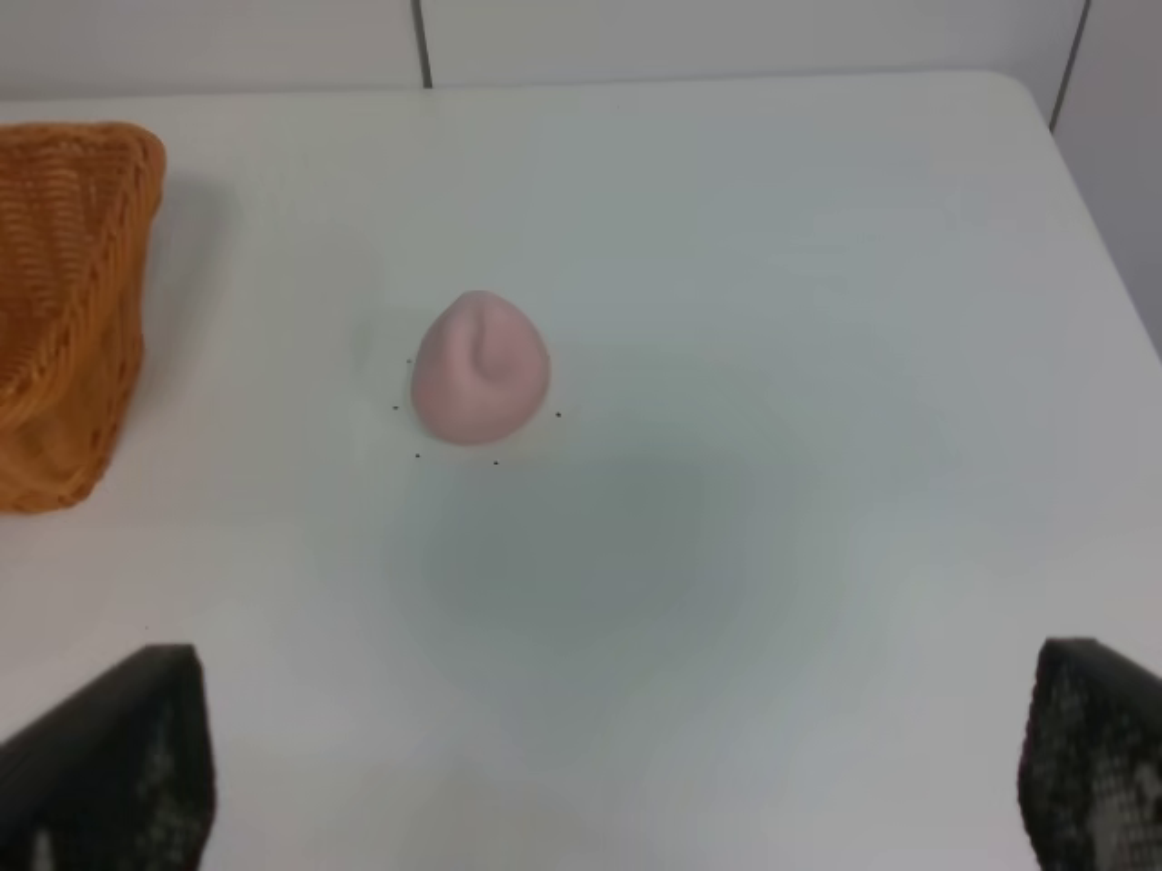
Please check if the peach's width goes beyond 10 cm.
=> No.
I want to know how far the peach is from the camera. [centimetres] Tell me briefly.
=> The camera is 47.9 cm from the peach.
